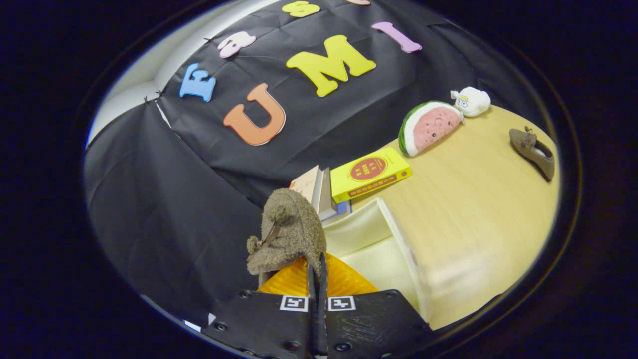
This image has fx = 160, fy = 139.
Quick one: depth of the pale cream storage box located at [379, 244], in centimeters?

35.6

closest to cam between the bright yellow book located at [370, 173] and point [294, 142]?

bright yellow book located at [370, 173]

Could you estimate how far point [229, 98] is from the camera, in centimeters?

64.0

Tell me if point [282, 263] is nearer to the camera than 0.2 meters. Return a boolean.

True

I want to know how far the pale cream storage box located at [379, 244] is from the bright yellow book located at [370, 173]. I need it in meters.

0.269

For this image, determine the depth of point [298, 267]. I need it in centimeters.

11.3

